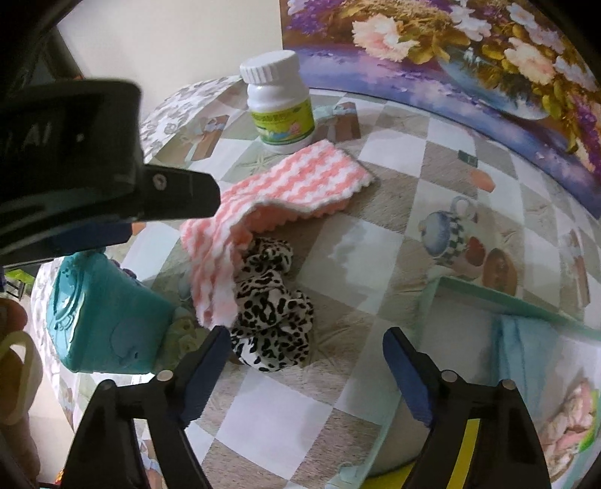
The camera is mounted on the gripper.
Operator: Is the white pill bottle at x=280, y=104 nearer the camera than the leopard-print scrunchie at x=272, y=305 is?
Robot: No.
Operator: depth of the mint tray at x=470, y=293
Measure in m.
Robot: Around 0.120 m.
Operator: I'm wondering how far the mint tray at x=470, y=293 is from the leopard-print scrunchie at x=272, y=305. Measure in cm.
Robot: Around 12.3 cm.
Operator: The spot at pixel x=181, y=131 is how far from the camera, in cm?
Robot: Around 24.6 cm.
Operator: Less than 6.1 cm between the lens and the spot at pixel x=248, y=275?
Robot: No.
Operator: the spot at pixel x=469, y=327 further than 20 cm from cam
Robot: No.
